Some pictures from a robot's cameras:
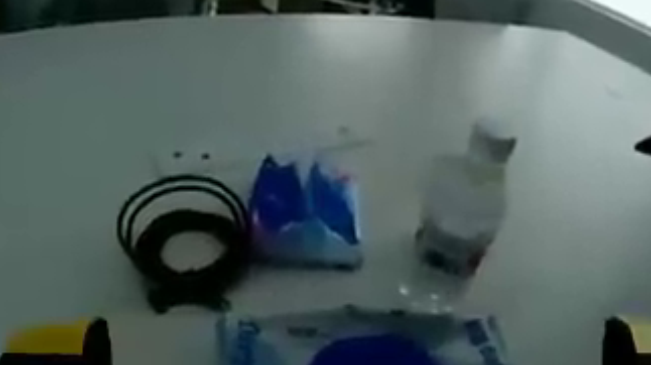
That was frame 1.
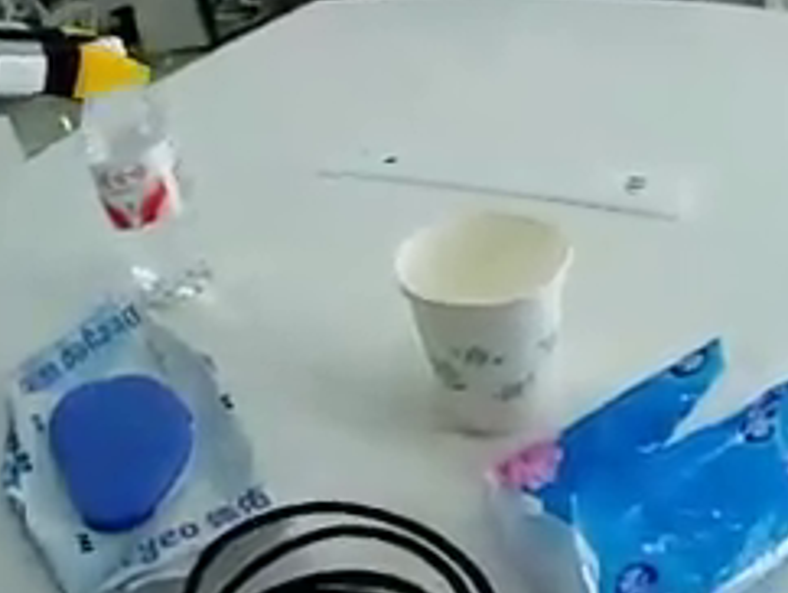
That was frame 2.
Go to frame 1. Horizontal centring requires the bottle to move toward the left.
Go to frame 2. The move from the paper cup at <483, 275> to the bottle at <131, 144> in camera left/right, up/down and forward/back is 19 cm left, 9 cm up and 10 cm forward.
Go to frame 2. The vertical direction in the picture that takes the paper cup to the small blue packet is down.
